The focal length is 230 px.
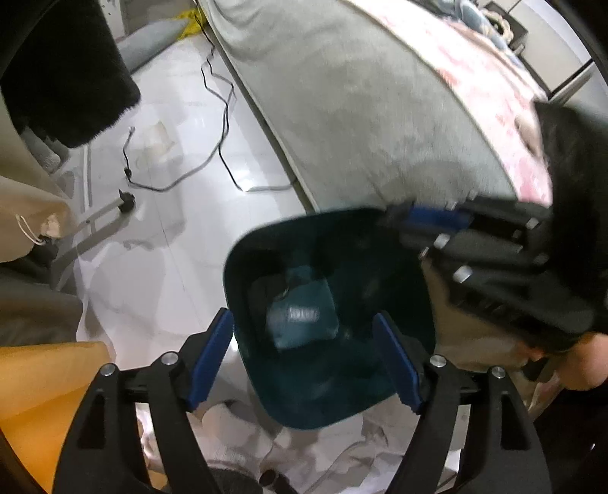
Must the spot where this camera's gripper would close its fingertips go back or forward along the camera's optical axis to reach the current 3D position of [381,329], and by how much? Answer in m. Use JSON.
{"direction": "back", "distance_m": 0.027}

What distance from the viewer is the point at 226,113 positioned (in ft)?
1.882

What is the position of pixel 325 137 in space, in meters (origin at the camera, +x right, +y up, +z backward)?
(0.035, 0.173, -0.323)

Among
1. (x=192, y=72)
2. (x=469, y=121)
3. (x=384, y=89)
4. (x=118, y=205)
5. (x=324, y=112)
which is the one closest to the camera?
(x=469, y=121)

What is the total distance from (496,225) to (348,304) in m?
0.361

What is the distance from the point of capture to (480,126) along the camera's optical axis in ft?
0.501

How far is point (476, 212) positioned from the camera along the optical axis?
12.4 centimetres

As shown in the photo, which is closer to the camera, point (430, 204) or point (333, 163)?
point (430, 204)

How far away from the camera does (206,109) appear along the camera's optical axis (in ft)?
1.854

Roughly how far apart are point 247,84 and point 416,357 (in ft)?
2.156

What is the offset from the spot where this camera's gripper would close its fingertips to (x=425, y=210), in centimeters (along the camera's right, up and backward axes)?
(8.2, 6.2, -0.8)

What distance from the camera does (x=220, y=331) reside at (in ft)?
0.325

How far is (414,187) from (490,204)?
11.0cm

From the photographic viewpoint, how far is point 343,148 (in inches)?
11.76

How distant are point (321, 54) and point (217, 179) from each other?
0.377 meters

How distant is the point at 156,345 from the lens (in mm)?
409

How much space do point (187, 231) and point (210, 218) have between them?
0.061 m

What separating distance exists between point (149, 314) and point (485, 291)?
1.802ft

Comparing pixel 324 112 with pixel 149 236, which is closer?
pixel 324 112

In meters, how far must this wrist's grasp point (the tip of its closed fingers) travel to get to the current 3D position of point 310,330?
0.367

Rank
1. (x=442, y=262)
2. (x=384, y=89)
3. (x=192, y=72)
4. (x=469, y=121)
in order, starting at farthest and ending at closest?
(x=192, y=72)
(x=384, y=89)
(x=469, y=121)
(x=442, y=262)

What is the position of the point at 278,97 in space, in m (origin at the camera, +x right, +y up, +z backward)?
(-0.047, 0.308, -0.391)

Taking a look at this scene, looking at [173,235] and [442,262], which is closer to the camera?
[442,262]

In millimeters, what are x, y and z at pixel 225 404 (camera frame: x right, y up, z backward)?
(-167, -334, -411)

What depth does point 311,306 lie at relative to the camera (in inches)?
19.18

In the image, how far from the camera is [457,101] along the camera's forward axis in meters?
0.159

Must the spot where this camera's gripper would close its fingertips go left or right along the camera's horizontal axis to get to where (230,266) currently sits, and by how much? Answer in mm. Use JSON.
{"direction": "left", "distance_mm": 68}
